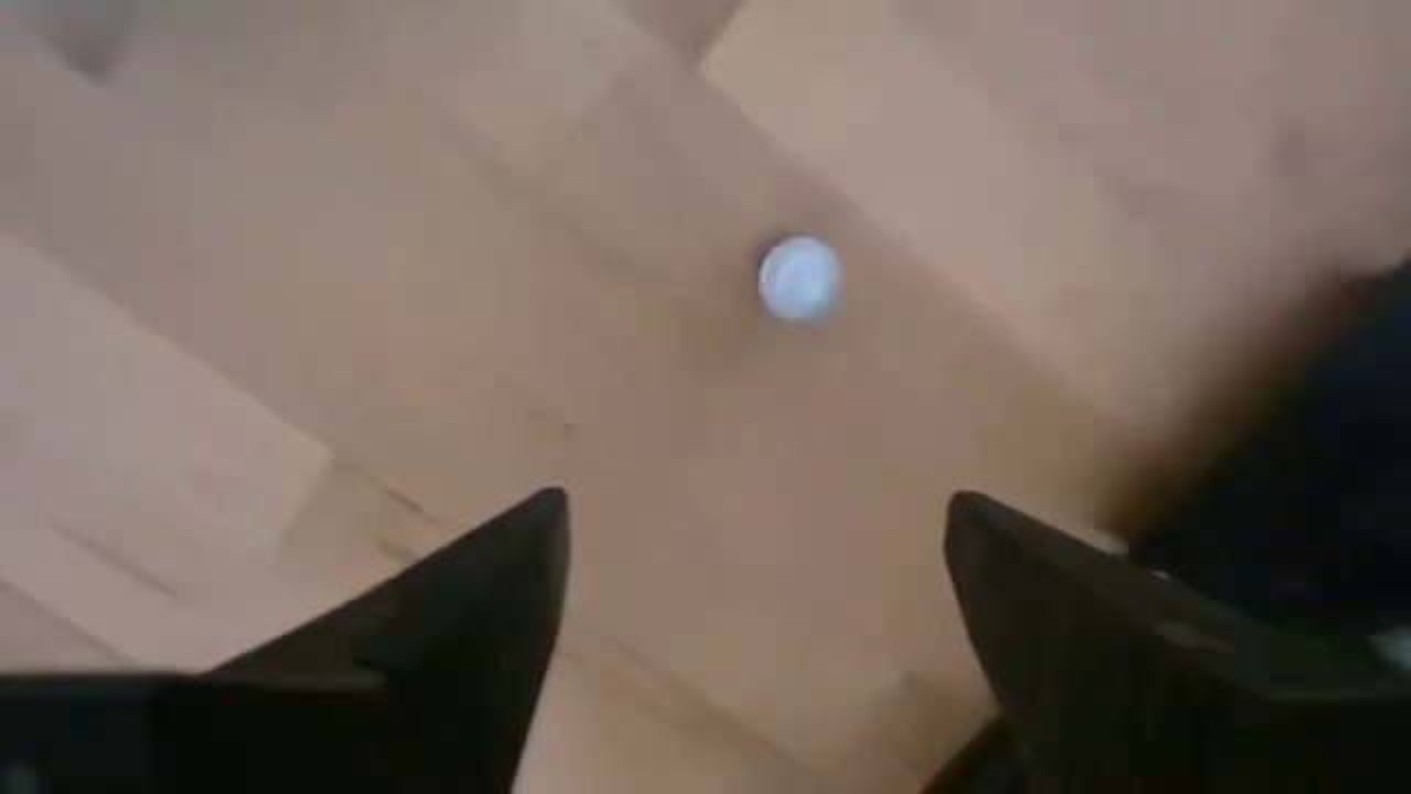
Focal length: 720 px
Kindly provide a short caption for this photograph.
Gripper above a wooden surface
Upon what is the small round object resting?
The small round object is resting on a wooden surface.
depth from camera for the small white cap at x=799, y=279
Give it in centimeters. Reply in plain English.
Roughly 16.1cm from the viewpoint.
Planning a pinch grasp on the small white cap at x=799, y=279: how wide is it in centimeters? Reply in plain English.
Roughly 2.0cm.
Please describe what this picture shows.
The picture shows a small, round, white object on a light brown wooden surface, with two dark gripper fingers at the bottom and a blurry dark shape at the right.
